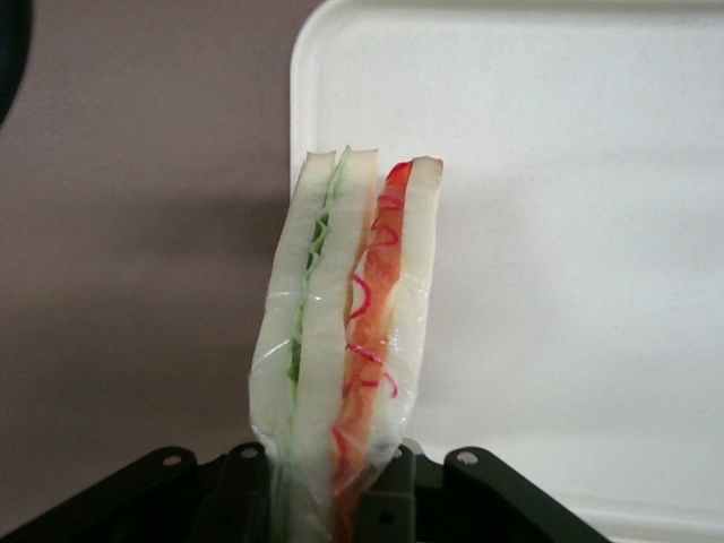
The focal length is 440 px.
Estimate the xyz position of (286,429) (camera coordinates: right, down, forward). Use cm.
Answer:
(-2.1, 4.0, 11.7)

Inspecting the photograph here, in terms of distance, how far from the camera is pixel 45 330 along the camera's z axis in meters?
0.254

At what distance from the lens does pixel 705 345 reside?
0.220 meters

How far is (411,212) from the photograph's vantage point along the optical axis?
0.465 ft

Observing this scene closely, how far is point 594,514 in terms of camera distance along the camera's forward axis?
0.831 ft

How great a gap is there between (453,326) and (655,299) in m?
0.100

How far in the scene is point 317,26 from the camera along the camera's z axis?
190 mm

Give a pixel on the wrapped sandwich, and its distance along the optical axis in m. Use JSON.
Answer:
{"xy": [345, 338], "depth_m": 0.123}

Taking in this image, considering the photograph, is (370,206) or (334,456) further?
(370,206)

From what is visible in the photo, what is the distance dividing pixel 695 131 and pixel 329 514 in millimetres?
217

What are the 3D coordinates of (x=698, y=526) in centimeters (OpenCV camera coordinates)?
(18.9, 14.2, 24.9)

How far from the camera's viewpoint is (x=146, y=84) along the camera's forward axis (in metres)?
0.211

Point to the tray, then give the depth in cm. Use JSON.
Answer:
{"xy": [566, 226], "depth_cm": 21.0}

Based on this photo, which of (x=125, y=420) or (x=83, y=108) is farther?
(x=125, y=420)

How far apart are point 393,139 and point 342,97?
0.099 feet

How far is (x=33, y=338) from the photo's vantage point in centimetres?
25.6

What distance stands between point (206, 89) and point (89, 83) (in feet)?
0.192

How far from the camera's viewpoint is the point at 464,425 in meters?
0.244

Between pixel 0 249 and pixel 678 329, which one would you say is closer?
pixel 678 329
